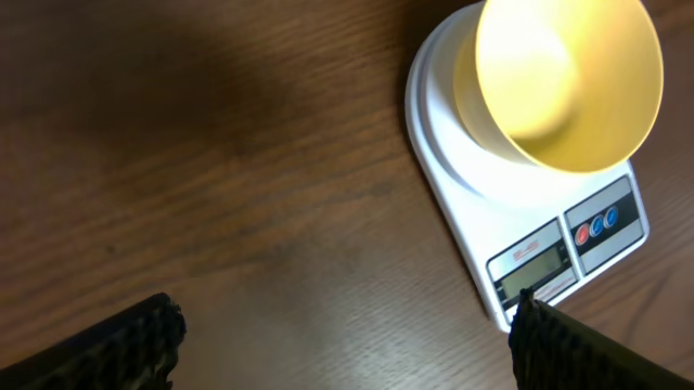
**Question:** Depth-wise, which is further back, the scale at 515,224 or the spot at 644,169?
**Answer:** spot at 644,169

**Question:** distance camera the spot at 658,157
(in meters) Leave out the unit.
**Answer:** 0.31

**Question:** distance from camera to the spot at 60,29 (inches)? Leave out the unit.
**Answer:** 8

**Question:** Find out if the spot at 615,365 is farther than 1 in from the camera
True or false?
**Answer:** true

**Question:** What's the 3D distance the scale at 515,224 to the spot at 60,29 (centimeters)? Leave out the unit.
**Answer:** 32

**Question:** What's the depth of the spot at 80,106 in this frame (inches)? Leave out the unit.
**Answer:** 8

